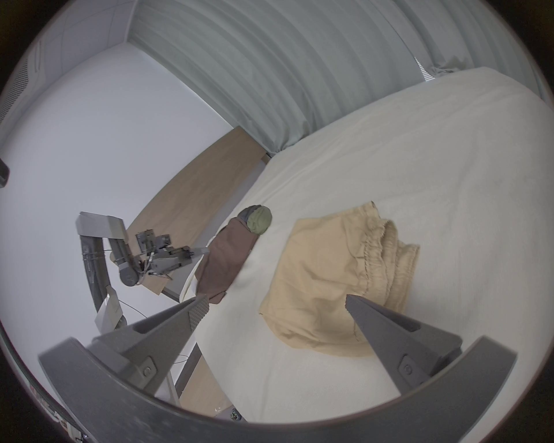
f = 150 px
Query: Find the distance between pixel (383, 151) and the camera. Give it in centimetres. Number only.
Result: 35.2
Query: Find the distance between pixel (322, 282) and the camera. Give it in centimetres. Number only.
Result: 23.5
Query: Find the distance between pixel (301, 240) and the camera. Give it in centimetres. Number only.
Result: 33.3
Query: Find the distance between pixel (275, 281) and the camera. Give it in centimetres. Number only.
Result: 28.3
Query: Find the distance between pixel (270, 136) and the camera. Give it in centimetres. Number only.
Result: 128.8
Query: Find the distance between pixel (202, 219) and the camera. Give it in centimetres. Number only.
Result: 97.5
